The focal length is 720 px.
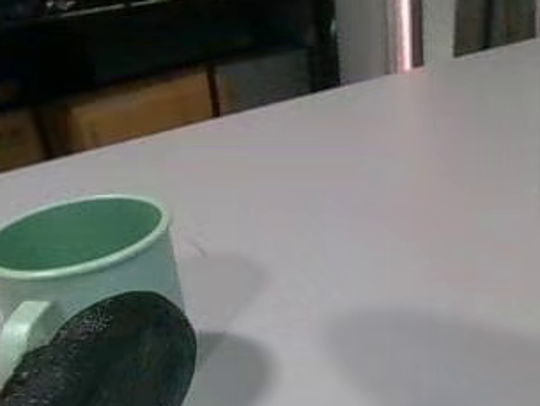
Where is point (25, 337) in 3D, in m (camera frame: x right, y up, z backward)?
(-0.094, -0.053, -0.288)

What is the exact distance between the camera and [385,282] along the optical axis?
1.317 feet

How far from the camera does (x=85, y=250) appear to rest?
36.0 centimetres

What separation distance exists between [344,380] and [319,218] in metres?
0.186

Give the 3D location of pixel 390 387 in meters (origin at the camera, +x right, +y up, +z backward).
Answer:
(0.054, -0.082, -0.313)

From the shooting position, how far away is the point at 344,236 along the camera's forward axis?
46.7 cm

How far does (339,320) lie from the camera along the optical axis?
0.372 m

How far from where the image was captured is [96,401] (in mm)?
73

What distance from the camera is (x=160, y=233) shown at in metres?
0.319

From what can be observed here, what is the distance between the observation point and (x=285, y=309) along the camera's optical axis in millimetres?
390

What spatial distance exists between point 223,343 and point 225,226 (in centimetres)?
14.9

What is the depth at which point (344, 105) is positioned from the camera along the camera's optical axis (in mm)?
790

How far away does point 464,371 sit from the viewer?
31.5 centimetres

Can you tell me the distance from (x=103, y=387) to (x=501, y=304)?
32.1 cm

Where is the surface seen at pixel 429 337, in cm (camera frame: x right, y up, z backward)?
(7.8, -6.6, -34.5)

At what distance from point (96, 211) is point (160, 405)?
0.283 m
